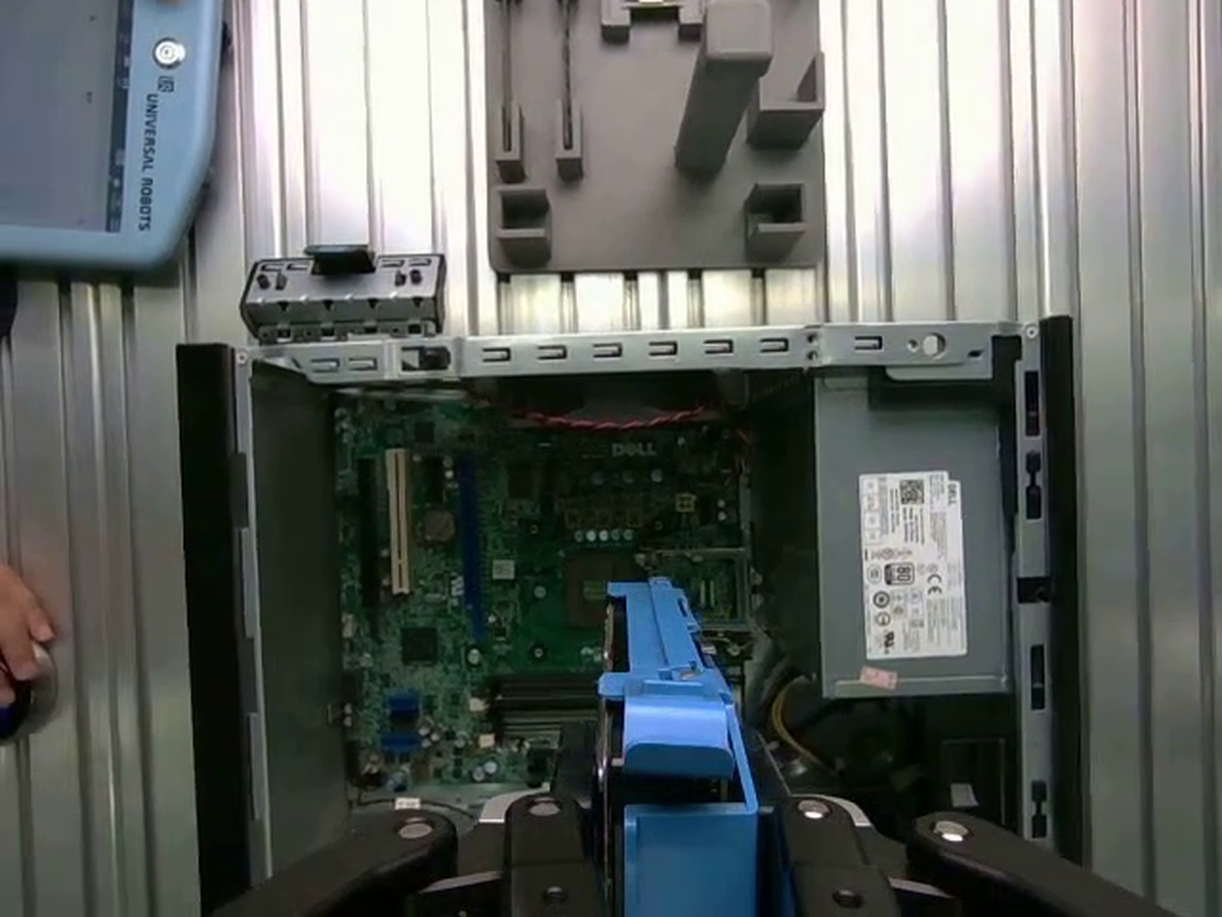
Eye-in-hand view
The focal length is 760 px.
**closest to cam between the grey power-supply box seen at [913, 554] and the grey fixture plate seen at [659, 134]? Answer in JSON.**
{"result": "grey power-supply box"}

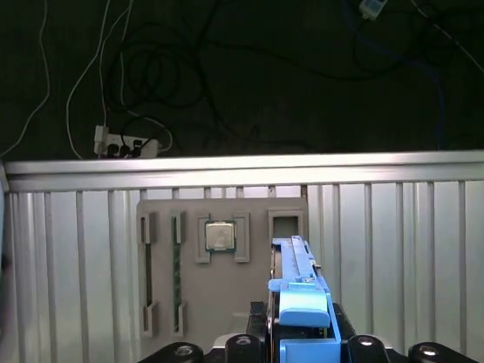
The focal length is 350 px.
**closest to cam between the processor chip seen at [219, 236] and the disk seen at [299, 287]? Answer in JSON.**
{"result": "disk"}

